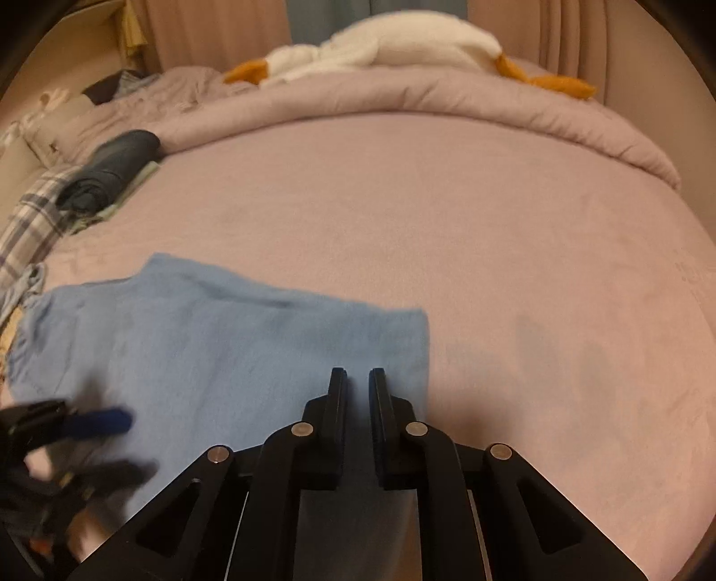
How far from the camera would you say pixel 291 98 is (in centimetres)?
37.8

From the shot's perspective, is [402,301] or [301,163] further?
[301,163]

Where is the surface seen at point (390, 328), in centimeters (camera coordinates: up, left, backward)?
(-1.7, -2.2, -18.5)

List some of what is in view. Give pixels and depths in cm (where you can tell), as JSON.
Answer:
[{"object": "white plush goose", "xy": [381, 45]}, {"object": "plaid cloth", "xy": [31, 209]}, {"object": "jeans", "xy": [215, 349], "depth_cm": 18.9}, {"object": "rolled pink quilt", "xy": [447, 103], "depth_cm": 33.9}]

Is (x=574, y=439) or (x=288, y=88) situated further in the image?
(x=288, y=88)

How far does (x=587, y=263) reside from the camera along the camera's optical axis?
198 mm

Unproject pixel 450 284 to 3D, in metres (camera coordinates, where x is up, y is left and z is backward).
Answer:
(0.013, -0.068, -0.196)

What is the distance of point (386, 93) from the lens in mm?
351

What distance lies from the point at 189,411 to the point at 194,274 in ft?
0.435

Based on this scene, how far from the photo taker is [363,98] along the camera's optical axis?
36.0cm

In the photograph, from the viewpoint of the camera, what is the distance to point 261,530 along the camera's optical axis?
1.66 inches

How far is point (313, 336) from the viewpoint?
0.188 m

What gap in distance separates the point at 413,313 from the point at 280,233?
0.146m

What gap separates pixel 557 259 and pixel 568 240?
40 millimetres

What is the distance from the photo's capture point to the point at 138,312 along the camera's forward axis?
0.719ft

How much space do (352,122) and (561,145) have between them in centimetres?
36.8

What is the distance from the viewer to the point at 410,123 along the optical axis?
1.191ft

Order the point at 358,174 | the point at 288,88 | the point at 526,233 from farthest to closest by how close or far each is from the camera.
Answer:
the point at 288,88 > the point at 358,174 > the point at 526,233
